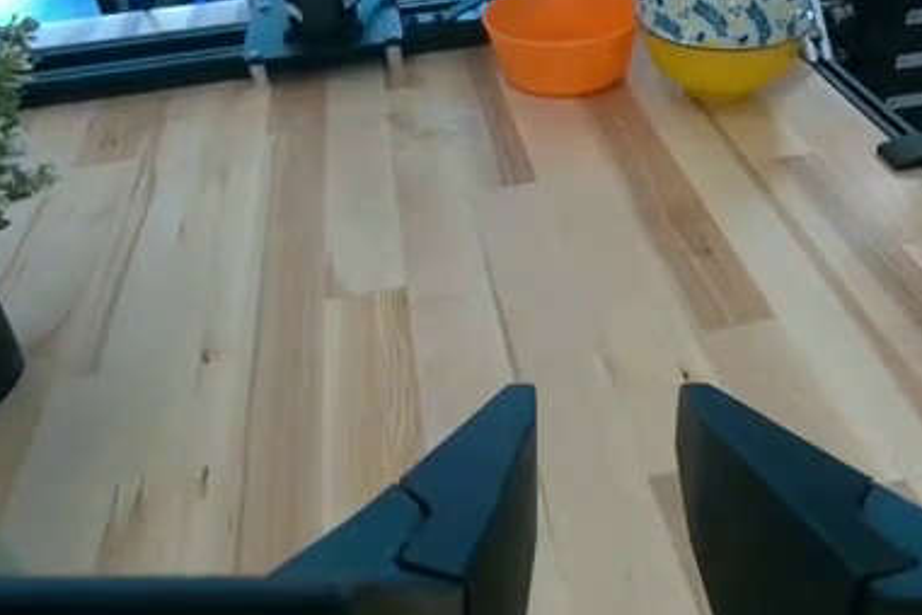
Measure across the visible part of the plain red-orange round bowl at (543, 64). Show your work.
Physical span: about 10.1 cm
Edges: (492, 39), (632, 39)
Span in the image = 632 - 492 = 140 px
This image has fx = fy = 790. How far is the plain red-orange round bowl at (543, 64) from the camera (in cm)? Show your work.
Distance = focal length * physical span / span in the image = 790 * 10.1 / 140 = 57.0 cm
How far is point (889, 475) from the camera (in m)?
0.313
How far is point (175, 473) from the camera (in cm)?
33.2
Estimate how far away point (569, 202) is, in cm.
47.2
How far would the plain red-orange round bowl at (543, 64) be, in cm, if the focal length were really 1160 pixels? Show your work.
Distance = focal length * physical span / span in the image = 1160 * 10.1 / 140 = 83.7 cm
